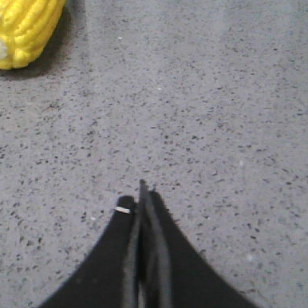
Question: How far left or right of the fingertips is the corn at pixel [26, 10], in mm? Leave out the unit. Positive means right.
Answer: -74

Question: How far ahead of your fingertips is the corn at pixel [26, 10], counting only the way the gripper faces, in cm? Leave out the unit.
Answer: 16.4

